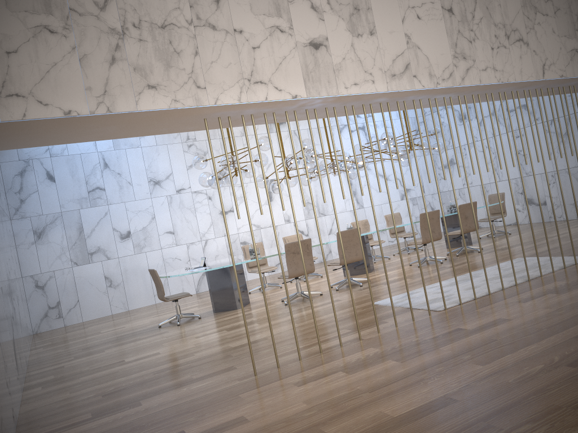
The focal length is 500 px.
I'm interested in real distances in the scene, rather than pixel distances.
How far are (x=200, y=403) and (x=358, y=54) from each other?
12.1 feet

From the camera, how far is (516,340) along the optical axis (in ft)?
13.8

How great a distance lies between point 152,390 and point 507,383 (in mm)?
3196

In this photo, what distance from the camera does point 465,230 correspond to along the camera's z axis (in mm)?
9841

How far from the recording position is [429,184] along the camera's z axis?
15868 mm

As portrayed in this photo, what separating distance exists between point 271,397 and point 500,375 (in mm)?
1737

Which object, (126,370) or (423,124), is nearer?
(126,370)

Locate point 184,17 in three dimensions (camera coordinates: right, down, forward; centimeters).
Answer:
(-91, -175, 439)

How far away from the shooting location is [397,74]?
538 cm

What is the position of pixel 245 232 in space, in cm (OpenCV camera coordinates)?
(-114, 40, 1300)

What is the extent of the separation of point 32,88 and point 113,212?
814 cm

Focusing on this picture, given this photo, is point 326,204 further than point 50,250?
Yes

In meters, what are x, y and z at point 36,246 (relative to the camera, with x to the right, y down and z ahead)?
(-5.48, 0.66, 10.87)

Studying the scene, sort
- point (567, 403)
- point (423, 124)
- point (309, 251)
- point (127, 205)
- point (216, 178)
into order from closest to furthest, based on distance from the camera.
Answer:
point (567, 403) → point (216, 178) → point (309, 251) → point (127, 205) → point (423, 124)

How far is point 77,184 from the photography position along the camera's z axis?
37.2 ft

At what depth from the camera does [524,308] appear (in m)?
5.17

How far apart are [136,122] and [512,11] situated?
486cm

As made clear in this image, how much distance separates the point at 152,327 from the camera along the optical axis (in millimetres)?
8527

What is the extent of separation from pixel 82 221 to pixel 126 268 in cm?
145

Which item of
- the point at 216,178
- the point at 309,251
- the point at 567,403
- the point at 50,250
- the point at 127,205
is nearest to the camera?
the point at 567,403

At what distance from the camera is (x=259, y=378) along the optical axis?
4579mm

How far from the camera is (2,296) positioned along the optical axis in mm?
5625

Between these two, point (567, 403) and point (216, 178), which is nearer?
point (567, 403)
